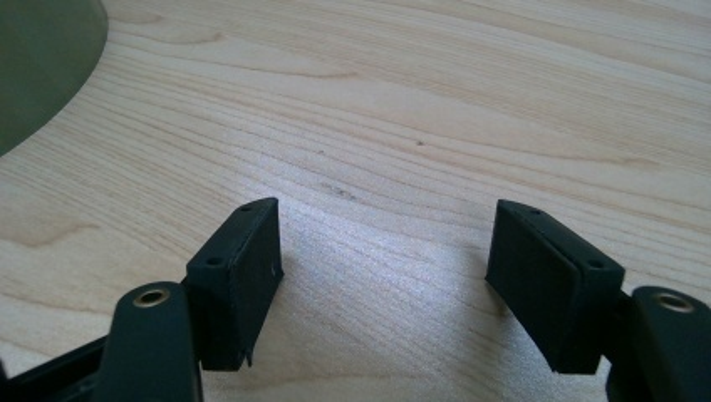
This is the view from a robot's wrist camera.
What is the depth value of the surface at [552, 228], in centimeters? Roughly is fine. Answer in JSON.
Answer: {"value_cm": 8}
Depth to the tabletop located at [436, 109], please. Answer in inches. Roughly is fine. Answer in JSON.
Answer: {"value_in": 6}
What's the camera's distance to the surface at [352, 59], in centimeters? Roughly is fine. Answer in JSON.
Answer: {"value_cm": 16}
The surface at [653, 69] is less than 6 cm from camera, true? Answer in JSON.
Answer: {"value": false}
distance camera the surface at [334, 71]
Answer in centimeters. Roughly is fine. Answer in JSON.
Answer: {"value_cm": 15}
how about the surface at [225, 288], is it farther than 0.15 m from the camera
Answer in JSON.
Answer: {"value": false}
